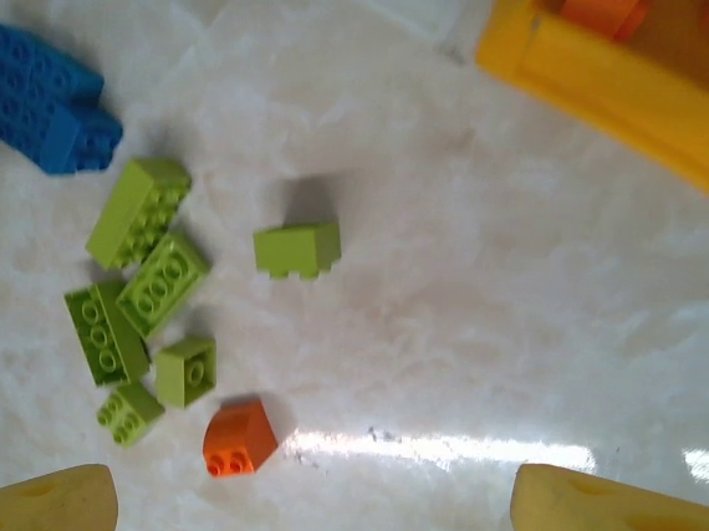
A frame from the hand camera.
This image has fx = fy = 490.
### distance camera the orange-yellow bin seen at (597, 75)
About 15.4 centimetres

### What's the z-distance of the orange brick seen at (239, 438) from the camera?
About 27.3 centimetres

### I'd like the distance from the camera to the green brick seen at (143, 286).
About 29.7 centimetres

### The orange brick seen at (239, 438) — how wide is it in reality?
About 4.1 centimetres

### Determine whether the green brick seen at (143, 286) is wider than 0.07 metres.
No

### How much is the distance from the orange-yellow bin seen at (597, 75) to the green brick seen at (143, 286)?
About 24.8 centimetres

